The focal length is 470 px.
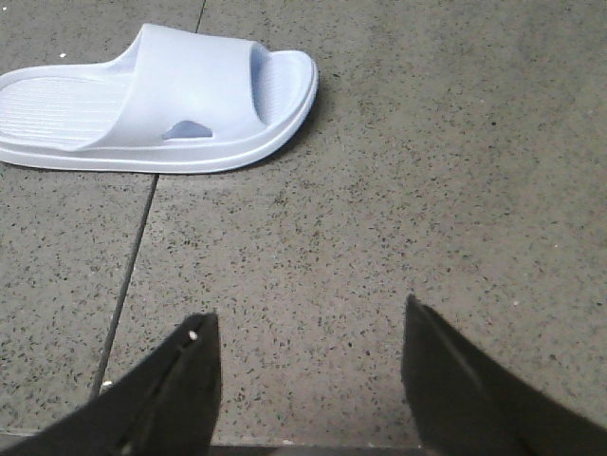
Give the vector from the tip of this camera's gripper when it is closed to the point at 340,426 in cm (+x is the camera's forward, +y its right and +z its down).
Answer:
(10.6, 1.6, 6.7)

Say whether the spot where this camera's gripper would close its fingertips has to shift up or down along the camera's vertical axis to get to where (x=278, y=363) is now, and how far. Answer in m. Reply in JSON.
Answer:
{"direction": "down", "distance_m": 0.043}

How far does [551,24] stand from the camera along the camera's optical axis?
16.16 inches

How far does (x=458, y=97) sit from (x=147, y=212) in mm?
243

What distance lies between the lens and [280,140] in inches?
12.37

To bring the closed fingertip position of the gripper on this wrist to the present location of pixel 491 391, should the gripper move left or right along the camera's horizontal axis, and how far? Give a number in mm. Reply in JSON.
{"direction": "right", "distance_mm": 28}

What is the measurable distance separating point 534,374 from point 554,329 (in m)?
0.029

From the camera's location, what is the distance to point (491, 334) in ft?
0.811

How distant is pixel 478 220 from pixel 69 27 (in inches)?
15.38

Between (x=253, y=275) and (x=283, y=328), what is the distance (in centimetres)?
3.7

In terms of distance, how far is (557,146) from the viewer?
32.4 cm

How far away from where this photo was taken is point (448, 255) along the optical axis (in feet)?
0.906

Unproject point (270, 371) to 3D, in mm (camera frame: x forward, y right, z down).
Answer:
(239, -15, 79)

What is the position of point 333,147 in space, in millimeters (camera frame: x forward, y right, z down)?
(331, 23, -49)

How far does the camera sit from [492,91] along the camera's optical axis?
36.1 centimetres

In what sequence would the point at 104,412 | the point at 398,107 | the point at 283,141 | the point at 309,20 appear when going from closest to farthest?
the point at 104,412 < the point at 283,141 < the point at 398,107 < the point at 309,20

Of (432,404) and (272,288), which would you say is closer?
(432,404)

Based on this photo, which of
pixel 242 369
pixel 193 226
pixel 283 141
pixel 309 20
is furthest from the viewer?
pixel 309 20

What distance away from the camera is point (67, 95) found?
0.334 meters

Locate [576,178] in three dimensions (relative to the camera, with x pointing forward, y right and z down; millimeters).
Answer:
(308, 180, -25)

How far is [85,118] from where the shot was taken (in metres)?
0.321

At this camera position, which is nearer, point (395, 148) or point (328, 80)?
point (395, 148)

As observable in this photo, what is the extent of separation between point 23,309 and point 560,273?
0.303 m

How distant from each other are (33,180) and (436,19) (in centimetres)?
35.3

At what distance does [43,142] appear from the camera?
310 mm

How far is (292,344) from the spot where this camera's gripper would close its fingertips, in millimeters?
135
